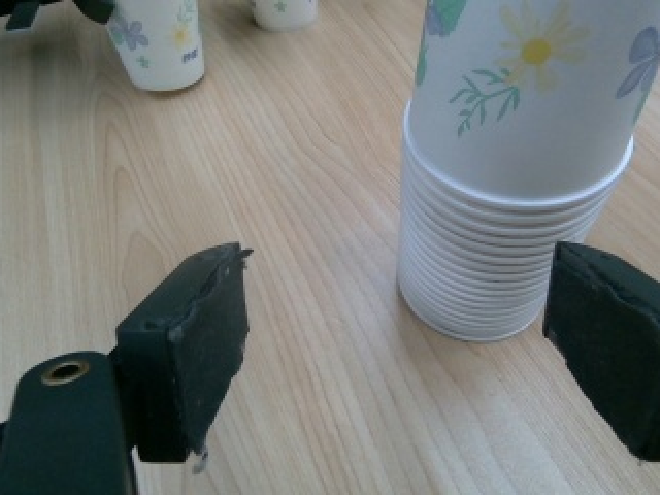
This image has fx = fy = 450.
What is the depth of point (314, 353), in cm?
20.4
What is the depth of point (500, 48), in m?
0.10
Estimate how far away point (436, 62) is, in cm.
11.4
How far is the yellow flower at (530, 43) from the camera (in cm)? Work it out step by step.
Physical size ≈ 1.6 cm
Opposite edges: (503, 41), (579, 47)
Size in the image = √((579 − 503)² + (47 − 41)²) = 76 px
Distance from the camera = focal length × physical size / size in the image = 450 × 1.6 / 76 = 9.5 cm
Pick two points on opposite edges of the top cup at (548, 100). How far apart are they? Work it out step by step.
Physical size ≈ 5.9 cm
Opposite edges: (413, 100), (644, 100)
Size in the image = 644 − 413 = 231 px
